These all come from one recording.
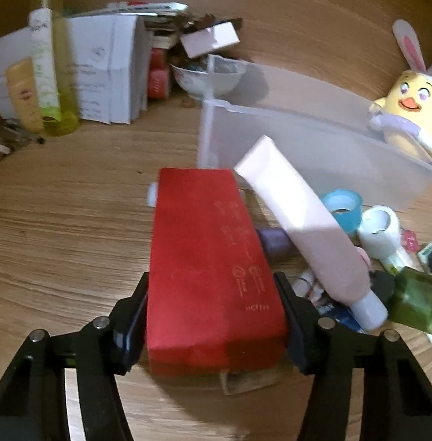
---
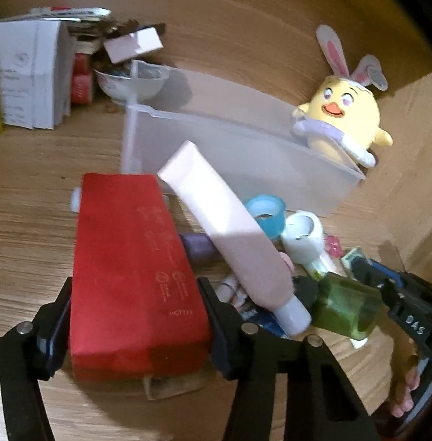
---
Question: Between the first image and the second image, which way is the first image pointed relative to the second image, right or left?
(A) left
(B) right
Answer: A

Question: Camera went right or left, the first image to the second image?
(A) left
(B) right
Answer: B

